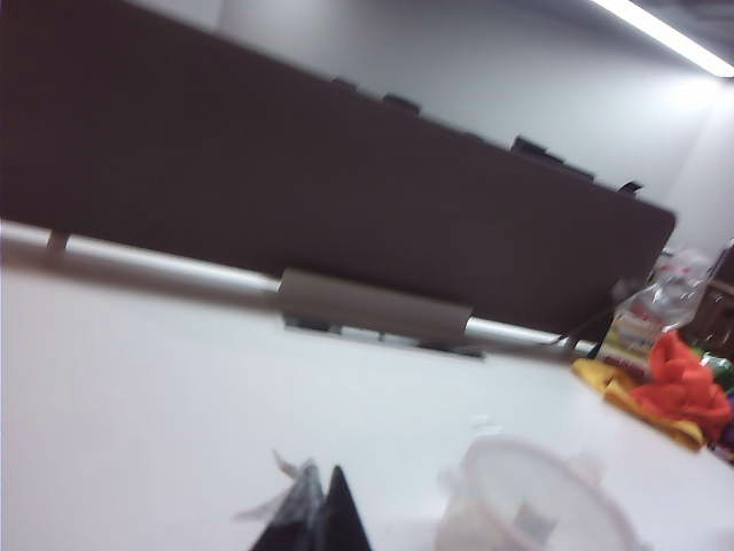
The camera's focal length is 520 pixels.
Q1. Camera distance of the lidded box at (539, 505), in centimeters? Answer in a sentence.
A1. The lidded box at (539, 505) has a depth from the camera of 47 centimeters.

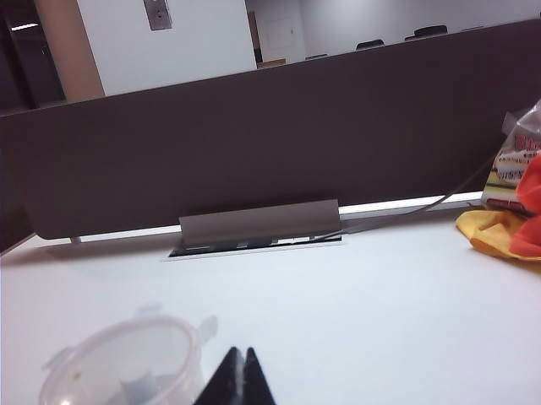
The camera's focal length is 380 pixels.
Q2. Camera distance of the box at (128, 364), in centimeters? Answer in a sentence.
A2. The box at (128, 364) has a depth from the camera of 44 centimeters.

